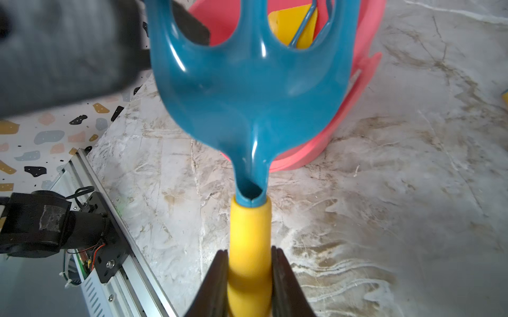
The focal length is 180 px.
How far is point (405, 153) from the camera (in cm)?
23.6
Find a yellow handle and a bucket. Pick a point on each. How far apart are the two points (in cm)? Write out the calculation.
Yellow handle: at (249, 273), depth ≈ 7.1 cm
Bucket: at (209, 11), depth ≈ 22.0 cm
Difference across the image ≈ 21.8 cm
Depth difference = 22.0 - 7.1 = 14.9 cm
Total distance = √(difference across the image² + depth difference²) = √(21.8² + 14.9²) = 26.4 cm
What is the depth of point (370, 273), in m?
0.20
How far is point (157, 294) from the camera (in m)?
0.29
